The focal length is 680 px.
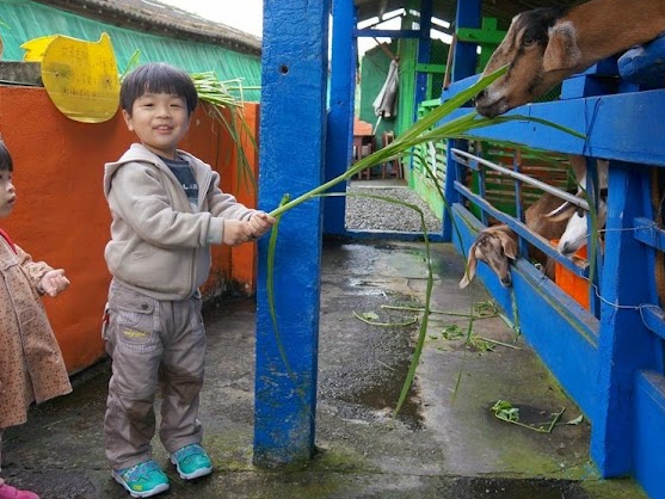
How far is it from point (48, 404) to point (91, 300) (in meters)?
0.64

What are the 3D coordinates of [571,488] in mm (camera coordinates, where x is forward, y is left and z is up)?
(2508, -876, -876)

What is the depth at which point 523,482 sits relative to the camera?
8.34 ft

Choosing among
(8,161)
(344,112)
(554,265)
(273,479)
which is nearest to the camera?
(8,161)

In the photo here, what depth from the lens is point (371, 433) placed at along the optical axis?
2938 mm

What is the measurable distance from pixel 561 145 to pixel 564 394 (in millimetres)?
1252

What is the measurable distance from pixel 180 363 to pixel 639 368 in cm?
169

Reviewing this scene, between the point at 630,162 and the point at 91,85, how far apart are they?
99.7 inches

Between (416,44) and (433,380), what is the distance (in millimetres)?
14094

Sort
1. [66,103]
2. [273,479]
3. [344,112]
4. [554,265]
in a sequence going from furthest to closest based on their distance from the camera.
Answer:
[344,112] > [554,265] > [66,103] > [273,479]

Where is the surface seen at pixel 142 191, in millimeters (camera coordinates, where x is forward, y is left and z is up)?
(2284, 633, 194)

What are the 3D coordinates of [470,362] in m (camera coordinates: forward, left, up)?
(3.82, -0.78, -0.63)

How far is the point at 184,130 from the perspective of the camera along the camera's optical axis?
7.99 ft

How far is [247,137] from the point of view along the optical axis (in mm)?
5011

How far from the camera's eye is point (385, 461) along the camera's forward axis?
8.83 ft

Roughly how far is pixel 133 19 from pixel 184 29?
1510 millimetres

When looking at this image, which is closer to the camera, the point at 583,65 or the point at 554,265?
the point at 583,65

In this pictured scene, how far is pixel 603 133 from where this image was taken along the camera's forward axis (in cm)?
246

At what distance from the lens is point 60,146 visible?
3242mm

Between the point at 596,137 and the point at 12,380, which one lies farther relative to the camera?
the point at 596,137

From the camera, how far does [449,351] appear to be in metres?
4.00

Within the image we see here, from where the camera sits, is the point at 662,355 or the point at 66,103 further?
the point at 66,103

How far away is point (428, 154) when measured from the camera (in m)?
9.79
